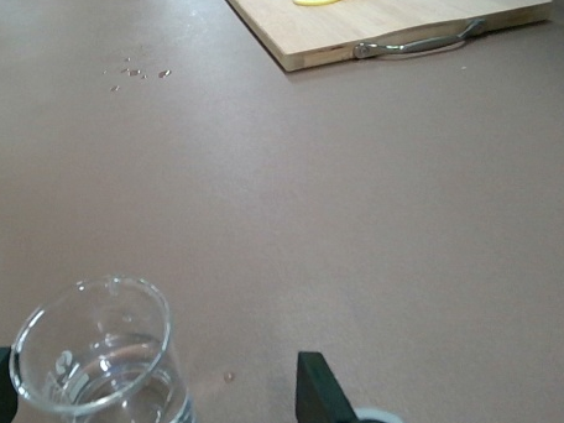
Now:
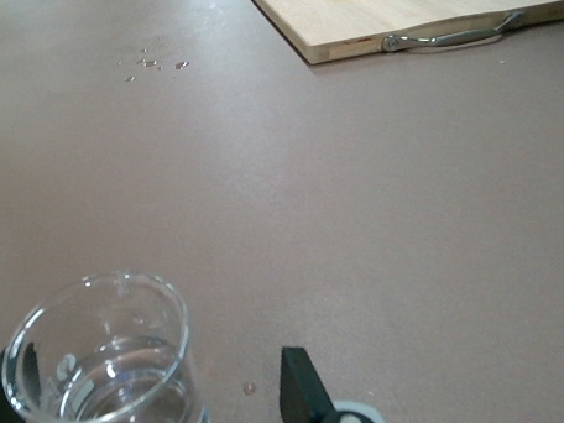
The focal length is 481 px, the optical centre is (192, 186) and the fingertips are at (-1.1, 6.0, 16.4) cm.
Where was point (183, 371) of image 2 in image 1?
[168, 362]
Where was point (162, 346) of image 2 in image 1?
[149, 341]
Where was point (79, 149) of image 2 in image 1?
[68, 158]
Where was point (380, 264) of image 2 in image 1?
[348, 261]
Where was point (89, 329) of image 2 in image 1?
[84, 328]
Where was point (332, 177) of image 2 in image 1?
[305, 181]
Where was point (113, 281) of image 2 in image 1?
[104, 284]
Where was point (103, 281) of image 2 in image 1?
[95, 285]
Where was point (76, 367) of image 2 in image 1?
[73, 363]
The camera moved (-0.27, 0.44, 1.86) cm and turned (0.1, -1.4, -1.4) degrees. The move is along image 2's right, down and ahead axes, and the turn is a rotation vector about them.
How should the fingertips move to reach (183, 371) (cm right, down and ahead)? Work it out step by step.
In image 1: (168, 362)
Lens distortion: small
With the camera's turn undone = (168, 362) rotated by (-0.1, 1.4, 1.4) degrees = (175, 362)
Parallax in y = 362 - 371 = -9 px, too small to triangulate
Depth by eye ~ 15.0 cm
Right of the camera = (x - centre x) * depth / focal length = (183 - 192) * 15.0 / 481 = -0.3 cm
Down from the camera = (y - centre y) * depth / focal length = (371 - 186) * 15.0 / 481 = 5.8 cm
Offset = (right, down, depth) - fingertips = (-0.3, 5.8, 15.0) - (-1.1, 6.0, 16.4) = (0.8, -0.2, -1.4) cm
Is that point where the fingertips would close? yes
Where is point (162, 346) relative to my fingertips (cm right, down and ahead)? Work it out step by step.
In image 1: (149, 341)
Lens distortion: small
With the camera's turn undone = (149, 341) rotated by (-0.1, 1.4, 1.4) degrees = (157, 341)
Parallax in x = 157 - 162 = -5 px, too small to triangulate
Depth by eye ~ 15.1 cm
Right of the camera = (x - centre x) * depth / focal length = (162 - 192) * 15.1 / 481 = -0.9 cm
Down from the camera = (y - centre y) * depth / focal length = (346 - 186) * 15.1 / 481 = 5.0 cm
Offset = (right, down, depth) - fingertips = (-0.9, 5.0, 15.1) - (-1.1, 6.0, 16.4) = (0.2, -1.0, -1.3) cm
Is that point where the fingertips would close? maybe
